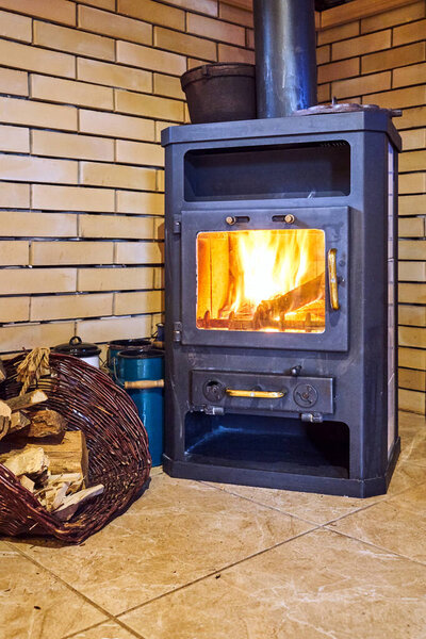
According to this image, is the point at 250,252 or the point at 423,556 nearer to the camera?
the point at 423,556

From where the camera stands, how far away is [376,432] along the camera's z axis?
7.35 feet

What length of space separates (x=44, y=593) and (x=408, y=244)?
7.26ft

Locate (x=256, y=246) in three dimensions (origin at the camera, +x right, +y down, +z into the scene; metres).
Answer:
(0.14, -0.24, 2.28)

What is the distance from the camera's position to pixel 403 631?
4.71ft

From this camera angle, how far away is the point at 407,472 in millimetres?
2453

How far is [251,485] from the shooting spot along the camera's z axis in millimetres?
2346

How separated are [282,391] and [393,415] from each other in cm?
55

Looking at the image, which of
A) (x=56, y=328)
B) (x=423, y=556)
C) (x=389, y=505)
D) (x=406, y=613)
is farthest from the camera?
(x=56, y=328)

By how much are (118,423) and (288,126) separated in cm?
109

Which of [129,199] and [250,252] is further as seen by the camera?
[129,199]

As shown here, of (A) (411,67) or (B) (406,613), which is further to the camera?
(A) (411,67)

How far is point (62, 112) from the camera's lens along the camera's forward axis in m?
2.68

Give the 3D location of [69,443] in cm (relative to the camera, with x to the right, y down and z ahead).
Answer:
(-43, 38, 213)

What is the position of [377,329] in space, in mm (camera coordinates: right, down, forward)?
(519, 32, 2221)

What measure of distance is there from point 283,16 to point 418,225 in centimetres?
113

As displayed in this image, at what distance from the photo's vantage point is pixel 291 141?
2.23 meters

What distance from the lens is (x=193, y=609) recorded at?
153 centimetres

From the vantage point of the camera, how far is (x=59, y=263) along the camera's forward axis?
270 centimetres

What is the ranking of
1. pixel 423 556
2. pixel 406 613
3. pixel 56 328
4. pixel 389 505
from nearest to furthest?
1. pixel 406 613
2. pixel 423 556
3. pixel 389 505
4. pixel 56 328

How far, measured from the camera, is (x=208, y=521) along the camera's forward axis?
6.66ft

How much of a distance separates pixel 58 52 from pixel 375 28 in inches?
58.4

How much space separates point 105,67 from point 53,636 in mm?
2151
